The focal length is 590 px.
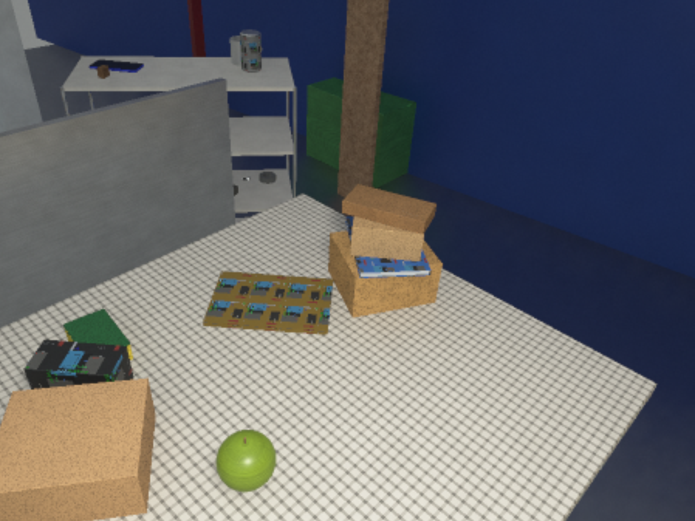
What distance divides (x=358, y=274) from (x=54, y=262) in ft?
2.452

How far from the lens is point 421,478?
789 mm

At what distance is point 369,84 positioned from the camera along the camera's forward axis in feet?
8.755

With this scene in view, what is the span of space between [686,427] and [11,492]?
6.625 feet

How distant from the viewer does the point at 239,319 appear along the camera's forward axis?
39.89 inches

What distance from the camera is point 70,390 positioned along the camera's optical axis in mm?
778

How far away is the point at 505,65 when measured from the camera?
275.2 centimetres

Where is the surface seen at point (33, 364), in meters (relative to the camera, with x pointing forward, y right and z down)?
(0.810, -0.433, 0.143)

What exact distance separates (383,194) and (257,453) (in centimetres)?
50.5

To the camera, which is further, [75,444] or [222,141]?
[222,141]

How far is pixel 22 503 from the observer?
0.672 m

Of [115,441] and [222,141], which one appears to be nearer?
[115,441]

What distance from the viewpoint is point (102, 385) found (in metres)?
0.787

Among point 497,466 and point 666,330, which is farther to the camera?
point 666,330

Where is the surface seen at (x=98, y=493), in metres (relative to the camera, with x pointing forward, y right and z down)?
(0.688, -0.291, 0.273)

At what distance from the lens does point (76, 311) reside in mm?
1020

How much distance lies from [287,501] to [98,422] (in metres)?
0.258
